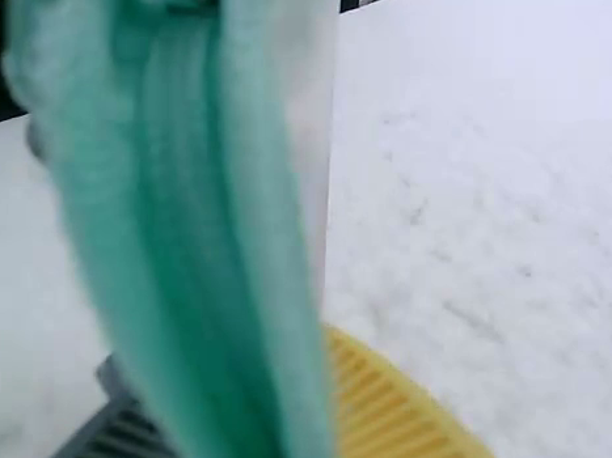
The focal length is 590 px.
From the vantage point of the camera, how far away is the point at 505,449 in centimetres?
24.9

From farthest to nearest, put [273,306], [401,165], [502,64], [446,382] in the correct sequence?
[502,64] > [401,165] > [446,382] > [273,306]

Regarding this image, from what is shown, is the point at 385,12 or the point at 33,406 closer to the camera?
the point at 33,406

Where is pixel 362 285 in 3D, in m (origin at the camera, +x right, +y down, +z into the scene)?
(0.030, 0.031, 0.320)

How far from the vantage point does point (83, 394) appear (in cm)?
28.6

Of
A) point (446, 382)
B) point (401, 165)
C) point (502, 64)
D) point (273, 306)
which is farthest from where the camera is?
point (502, 64)

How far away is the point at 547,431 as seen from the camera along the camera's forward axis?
254 millimetres

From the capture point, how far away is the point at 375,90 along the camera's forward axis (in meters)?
0.464

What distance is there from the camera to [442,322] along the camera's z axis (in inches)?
11.75

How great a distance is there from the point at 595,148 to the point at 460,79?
0.121 m

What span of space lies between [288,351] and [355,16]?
50.3 centimetres

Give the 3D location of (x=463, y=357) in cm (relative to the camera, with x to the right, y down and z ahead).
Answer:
(7.4, 6.1, 28.3)

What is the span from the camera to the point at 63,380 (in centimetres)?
29.4

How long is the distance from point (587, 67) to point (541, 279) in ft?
0.769

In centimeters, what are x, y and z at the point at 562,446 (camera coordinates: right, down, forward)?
(10.6, 9.0, 24.9)

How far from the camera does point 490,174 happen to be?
1.241 ft

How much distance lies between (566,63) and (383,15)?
0.177 m

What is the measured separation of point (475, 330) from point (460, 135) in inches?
6.56

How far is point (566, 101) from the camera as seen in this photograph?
43.1 cm

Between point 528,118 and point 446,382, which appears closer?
point 446,382

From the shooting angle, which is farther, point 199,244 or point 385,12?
point 385,12

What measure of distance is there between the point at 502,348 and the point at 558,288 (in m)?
0.051

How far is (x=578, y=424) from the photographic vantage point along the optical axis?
0.836ft
